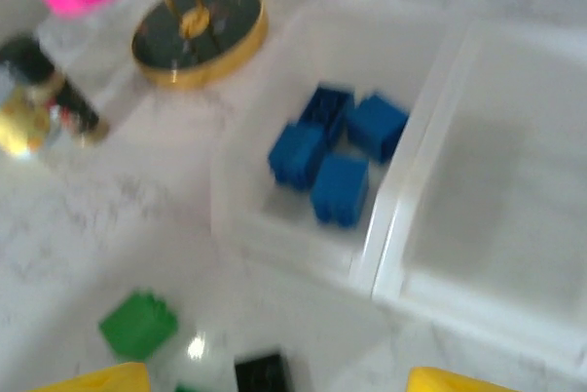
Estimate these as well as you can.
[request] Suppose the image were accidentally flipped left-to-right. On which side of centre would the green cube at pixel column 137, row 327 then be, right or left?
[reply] right
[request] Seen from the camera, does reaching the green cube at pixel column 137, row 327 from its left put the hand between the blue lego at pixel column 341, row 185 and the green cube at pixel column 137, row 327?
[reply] no
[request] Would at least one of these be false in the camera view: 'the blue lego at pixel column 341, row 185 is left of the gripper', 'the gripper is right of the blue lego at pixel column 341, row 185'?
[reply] yes
